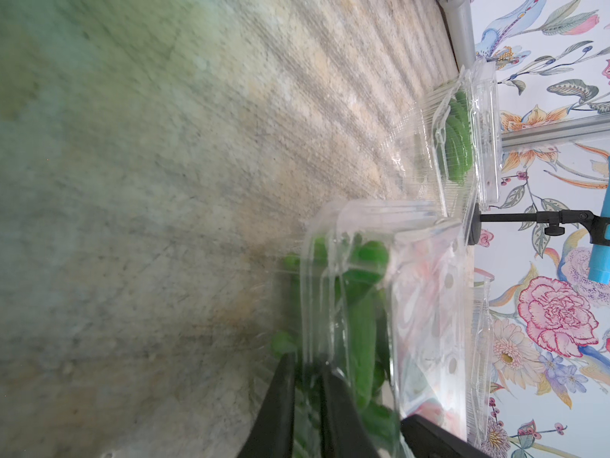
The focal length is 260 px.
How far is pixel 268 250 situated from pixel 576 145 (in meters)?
0.871

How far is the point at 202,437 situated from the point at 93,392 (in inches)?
1.91

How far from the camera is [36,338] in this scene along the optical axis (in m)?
0.072

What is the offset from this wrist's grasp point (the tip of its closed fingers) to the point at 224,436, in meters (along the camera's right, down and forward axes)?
(-0.037, 0.038, 0.020)

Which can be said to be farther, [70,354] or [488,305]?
[488,305]

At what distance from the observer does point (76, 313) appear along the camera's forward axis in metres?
0.078

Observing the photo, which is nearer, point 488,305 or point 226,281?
point 226,281

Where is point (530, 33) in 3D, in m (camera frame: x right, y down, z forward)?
(0.397, -0.322, 0.437)

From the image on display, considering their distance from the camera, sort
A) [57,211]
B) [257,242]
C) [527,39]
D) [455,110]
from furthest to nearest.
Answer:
[527,39], [455,110], [257,242], [57,211]

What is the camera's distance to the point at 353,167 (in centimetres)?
19.8

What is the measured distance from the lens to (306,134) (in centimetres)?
15.6

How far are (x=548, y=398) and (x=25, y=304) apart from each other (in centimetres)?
85.3

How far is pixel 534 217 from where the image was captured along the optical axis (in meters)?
0.496

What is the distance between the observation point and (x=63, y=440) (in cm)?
7.7

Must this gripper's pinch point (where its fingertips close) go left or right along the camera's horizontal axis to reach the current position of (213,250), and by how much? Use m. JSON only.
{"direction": "left", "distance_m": 0.041}

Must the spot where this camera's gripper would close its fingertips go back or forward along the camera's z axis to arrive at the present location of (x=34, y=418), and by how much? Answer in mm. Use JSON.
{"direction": "back", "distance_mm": 24}

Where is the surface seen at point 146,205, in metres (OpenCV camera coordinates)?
(-0.056, -0.008, 0.092)

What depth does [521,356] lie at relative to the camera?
60.5 cm

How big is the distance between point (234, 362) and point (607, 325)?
0.797 metres

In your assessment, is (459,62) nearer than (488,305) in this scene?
Yes

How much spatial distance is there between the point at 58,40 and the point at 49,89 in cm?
1.4

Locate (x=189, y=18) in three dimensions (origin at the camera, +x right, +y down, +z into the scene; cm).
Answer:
(-4.6, -7.9, 10.2)

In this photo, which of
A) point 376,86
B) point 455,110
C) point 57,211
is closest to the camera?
point 57,211

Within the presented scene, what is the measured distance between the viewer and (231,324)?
11.8 cm

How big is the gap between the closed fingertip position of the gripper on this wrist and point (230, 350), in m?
0.041

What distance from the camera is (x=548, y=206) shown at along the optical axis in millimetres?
629

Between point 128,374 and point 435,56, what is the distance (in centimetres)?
48.5
